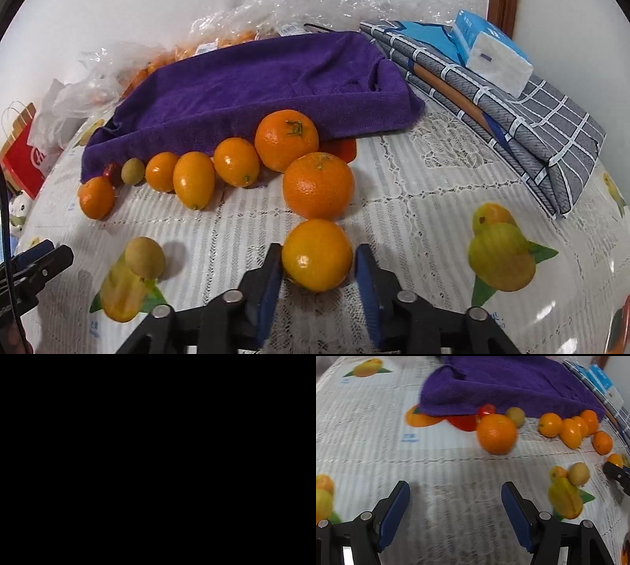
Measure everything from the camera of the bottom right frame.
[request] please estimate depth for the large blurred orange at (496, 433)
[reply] 14.0 centimeters.
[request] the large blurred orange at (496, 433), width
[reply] 4.0 centimeters.
